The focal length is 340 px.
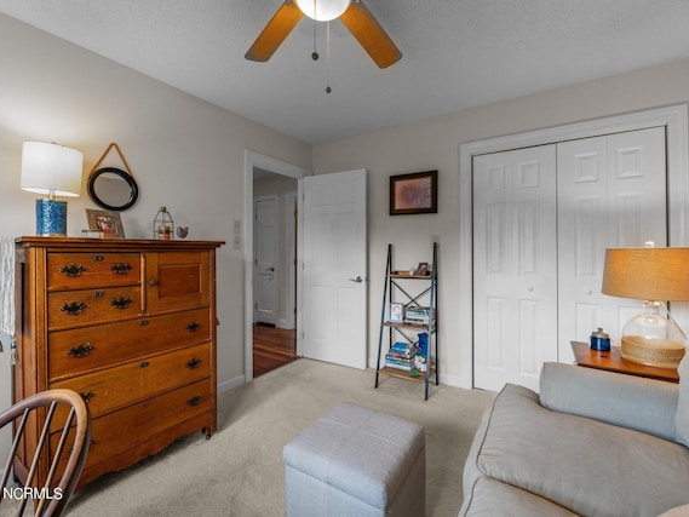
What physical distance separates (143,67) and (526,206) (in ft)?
9.65

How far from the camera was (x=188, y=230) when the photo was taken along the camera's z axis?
7.98ft

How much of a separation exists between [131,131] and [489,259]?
2.85m

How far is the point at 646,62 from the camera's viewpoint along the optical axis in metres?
2.20

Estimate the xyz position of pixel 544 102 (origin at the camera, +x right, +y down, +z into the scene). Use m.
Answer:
(1.54, -1.20, 2.60)

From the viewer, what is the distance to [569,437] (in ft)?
3.94

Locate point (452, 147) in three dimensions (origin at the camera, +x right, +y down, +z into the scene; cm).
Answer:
(95, -99, 298)

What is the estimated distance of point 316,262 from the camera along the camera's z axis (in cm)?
364

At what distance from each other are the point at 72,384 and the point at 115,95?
69.6 inches

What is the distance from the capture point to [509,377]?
9.10ft

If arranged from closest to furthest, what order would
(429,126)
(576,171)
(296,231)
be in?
(576,171), (429,126), (296,231)

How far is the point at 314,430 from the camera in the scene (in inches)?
57.4

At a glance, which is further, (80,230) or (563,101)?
(563,101)

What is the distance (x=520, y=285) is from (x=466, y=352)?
2.40ft

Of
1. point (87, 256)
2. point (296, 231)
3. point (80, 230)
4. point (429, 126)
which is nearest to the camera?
point (87, 256)

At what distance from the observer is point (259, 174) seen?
5136 millimetres

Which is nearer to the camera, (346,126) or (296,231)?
(346,126)

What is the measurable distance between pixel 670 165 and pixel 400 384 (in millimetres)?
2501

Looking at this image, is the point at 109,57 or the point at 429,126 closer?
the point at 109,57

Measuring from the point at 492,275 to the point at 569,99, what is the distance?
1428mm

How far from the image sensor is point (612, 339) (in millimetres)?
2395

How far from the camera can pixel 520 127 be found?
2.69 m

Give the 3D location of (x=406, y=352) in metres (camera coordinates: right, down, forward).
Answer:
(0.54, 0.83, 2.96)
